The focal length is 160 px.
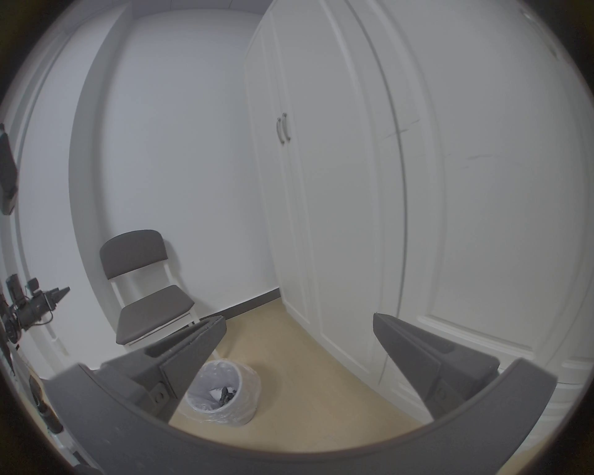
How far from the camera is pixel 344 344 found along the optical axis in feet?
1.872

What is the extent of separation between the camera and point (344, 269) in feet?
1.543

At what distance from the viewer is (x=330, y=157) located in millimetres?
397

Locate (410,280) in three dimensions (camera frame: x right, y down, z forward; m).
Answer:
(0.243, 0.090, 0.293)

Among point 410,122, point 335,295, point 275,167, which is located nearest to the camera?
point 410,122

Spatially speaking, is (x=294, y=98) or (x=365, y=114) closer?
(x=365, y=114)

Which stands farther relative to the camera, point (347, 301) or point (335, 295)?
point (335, 295)

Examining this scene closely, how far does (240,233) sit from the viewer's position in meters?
1.091

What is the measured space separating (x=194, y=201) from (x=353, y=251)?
974 mm

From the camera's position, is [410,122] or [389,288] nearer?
[410,122]

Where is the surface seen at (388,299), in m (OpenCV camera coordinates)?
(0.229, 0.153, 0.352)

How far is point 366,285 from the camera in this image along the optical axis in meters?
0.407

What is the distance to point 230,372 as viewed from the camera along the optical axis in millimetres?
488

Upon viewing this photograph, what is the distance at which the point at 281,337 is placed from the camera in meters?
0.893

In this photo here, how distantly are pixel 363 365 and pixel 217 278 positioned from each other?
1009 mm

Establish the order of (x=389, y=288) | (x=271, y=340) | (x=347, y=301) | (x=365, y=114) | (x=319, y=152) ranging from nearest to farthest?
1. (x=365, y=114)
2. (x=389, y=288)
3. (x=319, y=152)
4. (x=347, y=301)
5. (x=271, y=340)

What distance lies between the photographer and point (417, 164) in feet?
0.737

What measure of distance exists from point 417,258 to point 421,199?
11.4cm

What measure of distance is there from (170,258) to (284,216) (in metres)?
0.804

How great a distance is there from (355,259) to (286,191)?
1.289 feet

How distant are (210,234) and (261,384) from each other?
36.14 inches

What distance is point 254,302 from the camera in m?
1.213

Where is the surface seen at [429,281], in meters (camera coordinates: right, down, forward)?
(0.263, 0.085, 0.254)
